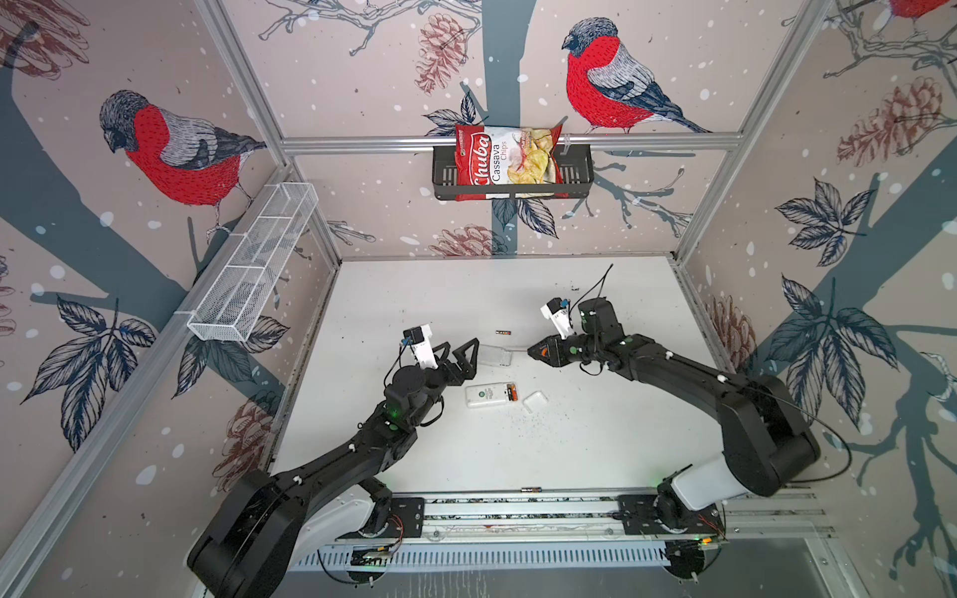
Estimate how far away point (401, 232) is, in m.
1.209
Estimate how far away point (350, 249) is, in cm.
125.0
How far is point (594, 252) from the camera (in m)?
1.288
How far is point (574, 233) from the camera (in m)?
1.218
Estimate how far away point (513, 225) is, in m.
1.197
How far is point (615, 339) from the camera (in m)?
0.711
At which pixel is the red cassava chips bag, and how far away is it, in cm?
(485, 155), 88.4 cm
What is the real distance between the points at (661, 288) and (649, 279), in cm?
4.7
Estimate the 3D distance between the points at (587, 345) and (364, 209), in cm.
79.4
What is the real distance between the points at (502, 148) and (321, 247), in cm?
70.6
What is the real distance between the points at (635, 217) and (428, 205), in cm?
66.4
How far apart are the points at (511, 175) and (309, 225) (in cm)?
66.6
